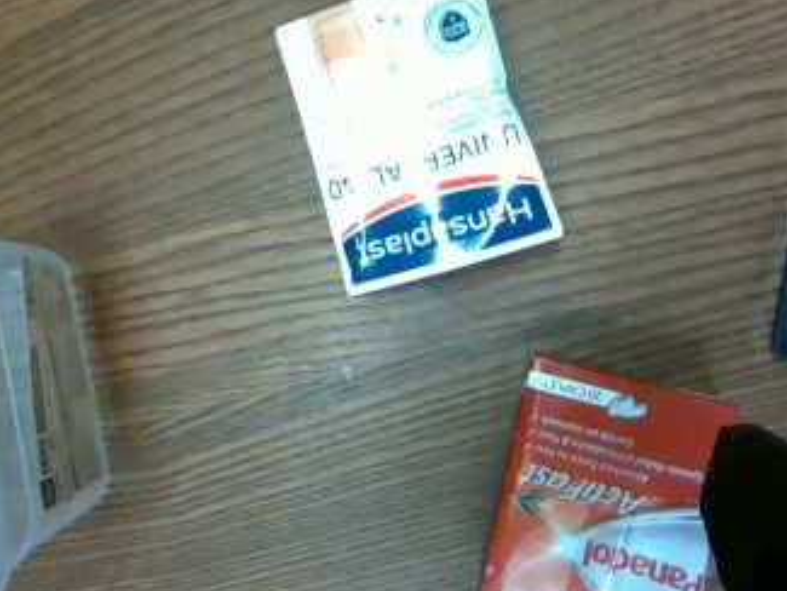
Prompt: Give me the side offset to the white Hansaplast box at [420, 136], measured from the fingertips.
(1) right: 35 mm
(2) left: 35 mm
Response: (1)

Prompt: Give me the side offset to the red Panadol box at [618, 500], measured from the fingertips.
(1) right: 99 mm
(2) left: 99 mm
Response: (1)

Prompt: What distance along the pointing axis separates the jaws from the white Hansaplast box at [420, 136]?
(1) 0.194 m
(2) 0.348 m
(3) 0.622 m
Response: (1)

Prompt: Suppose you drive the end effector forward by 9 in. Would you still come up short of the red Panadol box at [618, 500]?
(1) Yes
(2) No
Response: (2)

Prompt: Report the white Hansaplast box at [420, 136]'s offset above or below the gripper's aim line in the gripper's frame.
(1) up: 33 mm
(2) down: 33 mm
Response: (2)

